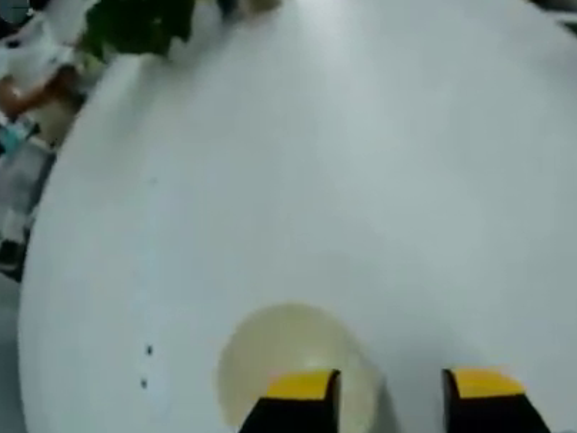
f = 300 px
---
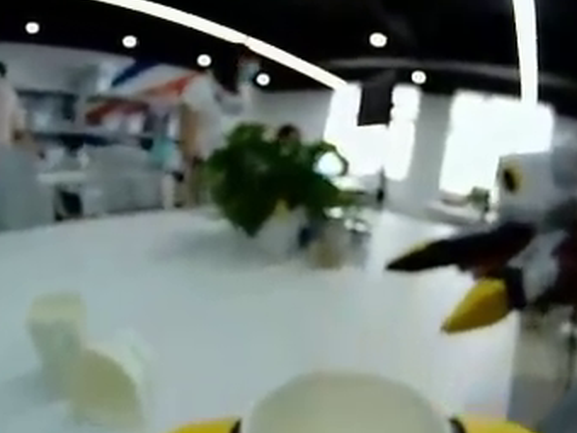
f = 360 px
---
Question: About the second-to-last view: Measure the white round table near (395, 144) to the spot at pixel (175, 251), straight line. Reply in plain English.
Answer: Measured point to point, the white round table near (395, 144) and the spot at pixel (175, 251) are 9.1 inches apart.

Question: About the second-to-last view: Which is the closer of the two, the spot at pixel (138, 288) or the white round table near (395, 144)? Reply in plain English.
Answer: Depth-wise, of the spot at pixel (138, 288) and the white round table near (395, 144), the nearer is the white round table near (395, 144).

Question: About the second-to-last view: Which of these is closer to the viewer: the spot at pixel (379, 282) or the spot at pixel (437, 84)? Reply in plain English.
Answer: Depth-wise, of the spot at pixel (379, 282) and the spot at pixel (437, 84), the nearer is the spot at pixel (379, 282).

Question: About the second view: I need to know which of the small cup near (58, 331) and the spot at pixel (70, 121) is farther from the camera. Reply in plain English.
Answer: Ranking the small cup near (58, 331) and the spot at pixel (70, 121) by depth, the farther comes out as the spot at pixel (70, 121).

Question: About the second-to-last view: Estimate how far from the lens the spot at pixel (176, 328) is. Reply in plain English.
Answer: The range from the camera to the spot at pixel (176, 328) is 9.9 inches.

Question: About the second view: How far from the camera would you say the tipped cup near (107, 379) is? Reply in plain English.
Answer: Measured from the camera, the tipped cup near (107, 379) is 9.6 inches away.

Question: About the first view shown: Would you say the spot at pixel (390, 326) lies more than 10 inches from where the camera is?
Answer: no

